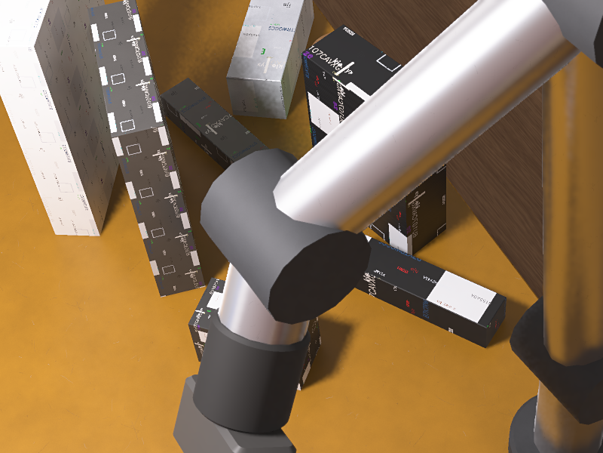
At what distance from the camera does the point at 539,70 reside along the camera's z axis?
754 mm

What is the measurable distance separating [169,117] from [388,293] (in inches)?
15.77

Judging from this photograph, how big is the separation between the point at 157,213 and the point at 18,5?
255mm

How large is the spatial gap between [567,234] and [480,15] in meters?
0.22

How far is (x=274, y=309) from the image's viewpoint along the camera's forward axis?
2.813 feet

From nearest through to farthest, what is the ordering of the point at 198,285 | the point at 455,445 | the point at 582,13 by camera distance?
the point at 582,13 < the point at 455,445 < the point at 198,285

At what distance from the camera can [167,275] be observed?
1394 mm

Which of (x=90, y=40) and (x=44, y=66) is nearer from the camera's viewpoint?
(x=44, y=66)

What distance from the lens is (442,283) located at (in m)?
1.35

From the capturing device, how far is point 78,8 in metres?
1.38

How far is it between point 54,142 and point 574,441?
24.63 inches

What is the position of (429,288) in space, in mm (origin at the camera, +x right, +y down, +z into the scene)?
(137, 67, 1347)

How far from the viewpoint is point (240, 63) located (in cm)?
154.6

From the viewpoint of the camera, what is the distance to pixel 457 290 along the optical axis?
134.2cm

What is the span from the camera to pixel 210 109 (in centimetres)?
154.5

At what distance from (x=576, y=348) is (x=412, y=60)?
1.166ft

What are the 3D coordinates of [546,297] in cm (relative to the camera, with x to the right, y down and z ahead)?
(19.9, 5.8, 102.0)

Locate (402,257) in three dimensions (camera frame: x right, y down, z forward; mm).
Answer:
(110, 33, 1376)

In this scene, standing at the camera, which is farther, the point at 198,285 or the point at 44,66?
the point at 198,285

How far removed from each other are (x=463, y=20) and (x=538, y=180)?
5.680ft

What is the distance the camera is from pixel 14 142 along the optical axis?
159.2 cm

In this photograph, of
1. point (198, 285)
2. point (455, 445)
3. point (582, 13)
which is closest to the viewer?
point (582, 13)
